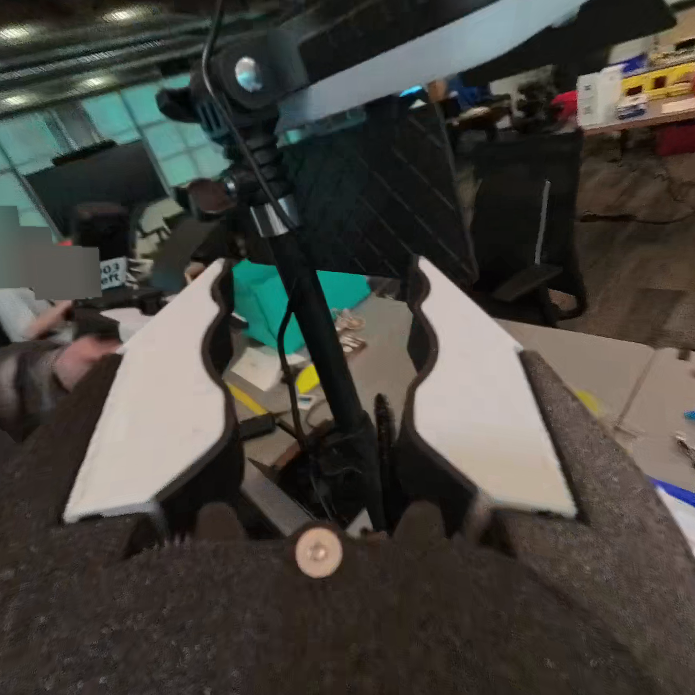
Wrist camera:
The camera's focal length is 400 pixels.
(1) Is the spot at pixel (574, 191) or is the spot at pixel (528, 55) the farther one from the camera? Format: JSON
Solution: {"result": "spot at pixel (574, 191)"}
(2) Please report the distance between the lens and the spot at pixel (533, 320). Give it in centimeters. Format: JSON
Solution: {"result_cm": 136}
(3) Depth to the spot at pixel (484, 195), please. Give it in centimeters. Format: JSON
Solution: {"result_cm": 150}
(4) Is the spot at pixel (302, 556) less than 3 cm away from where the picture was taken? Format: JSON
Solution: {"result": false}
